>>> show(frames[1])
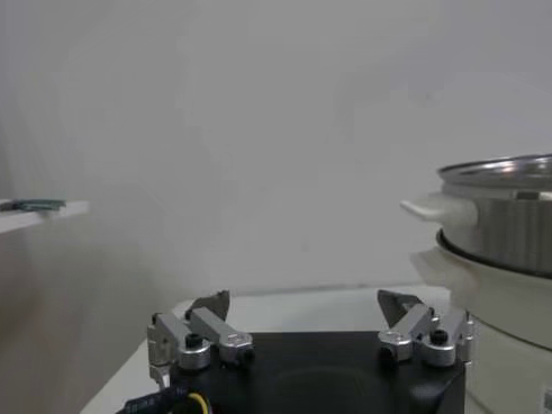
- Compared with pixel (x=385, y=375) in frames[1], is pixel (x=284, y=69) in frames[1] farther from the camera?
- Yes.
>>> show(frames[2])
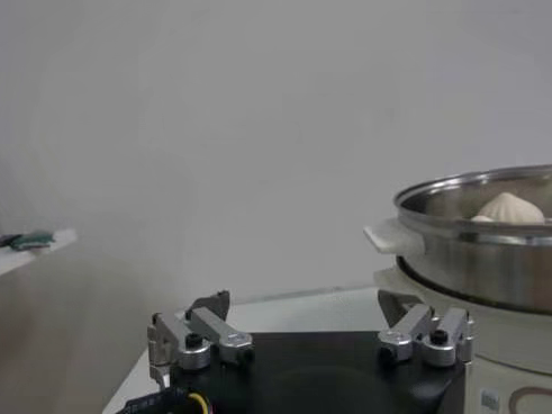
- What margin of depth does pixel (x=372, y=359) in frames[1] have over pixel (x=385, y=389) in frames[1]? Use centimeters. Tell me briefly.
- Looks like 2.0 cm.
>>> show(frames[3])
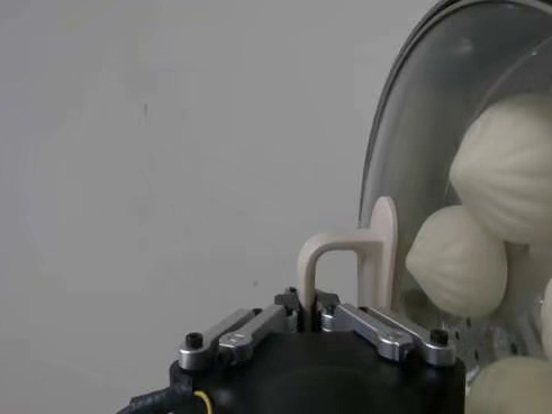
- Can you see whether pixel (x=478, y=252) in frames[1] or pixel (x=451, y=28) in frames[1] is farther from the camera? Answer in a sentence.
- Pixel (x=451, y=28) in frames[1] is the more distant one.
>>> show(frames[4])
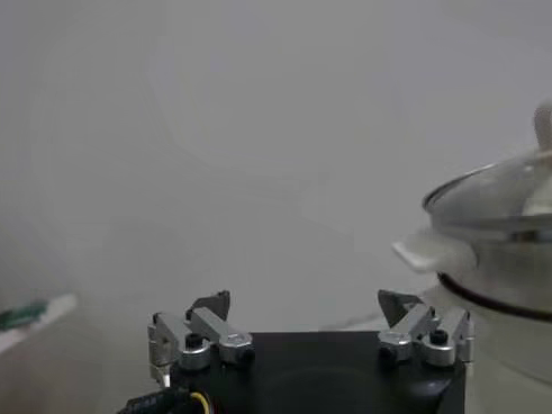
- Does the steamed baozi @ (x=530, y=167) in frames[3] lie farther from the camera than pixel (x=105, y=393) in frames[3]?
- No.
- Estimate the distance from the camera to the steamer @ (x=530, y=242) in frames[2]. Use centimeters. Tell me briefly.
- Looks like 26.7 cm.
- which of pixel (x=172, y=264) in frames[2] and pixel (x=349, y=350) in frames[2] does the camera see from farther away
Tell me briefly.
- Pixel (x=172, y=264) in frames[2], I'd say.
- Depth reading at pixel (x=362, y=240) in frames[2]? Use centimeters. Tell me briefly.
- Close to 70.6 cm.
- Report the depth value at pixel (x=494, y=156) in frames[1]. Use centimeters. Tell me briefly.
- Around 61.1 cm.
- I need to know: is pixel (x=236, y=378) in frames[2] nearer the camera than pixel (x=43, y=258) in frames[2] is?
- Yes.
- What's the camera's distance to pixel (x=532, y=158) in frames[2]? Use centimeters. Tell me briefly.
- 65.7 cm from the camera.
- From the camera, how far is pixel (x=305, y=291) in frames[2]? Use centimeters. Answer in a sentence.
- I'd say 73.0 cm.
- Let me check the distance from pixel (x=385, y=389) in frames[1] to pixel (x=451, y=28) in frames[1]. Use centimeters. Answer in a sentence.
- That's roughly 62.9 cm.
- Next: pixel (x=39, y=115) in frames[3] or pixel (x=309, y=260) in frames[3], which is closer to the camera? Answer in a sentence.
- Pixel (x=309, y=260) in frames[3] is the nearer one.
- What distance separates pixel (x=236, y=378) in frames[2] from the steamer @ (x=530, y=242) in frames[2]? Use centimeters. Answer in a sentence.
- They're about 24.2 cm apart.
